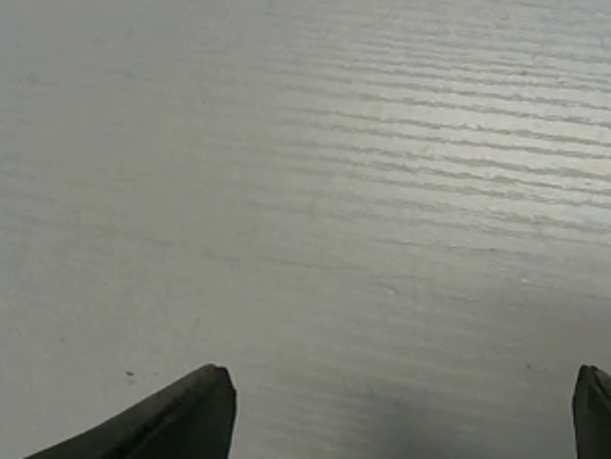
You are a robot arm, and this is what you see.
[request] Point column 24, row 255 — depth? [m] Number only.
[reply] 0.251
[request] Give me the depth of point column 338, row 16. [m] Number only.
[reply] 0.219
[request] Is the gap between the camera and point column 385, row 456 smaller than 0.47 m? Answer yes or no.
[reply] yes
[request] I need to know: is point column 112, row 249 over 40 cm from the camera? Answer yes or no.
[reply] no
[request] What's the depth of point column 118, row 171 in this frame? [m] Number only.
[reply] 0.241
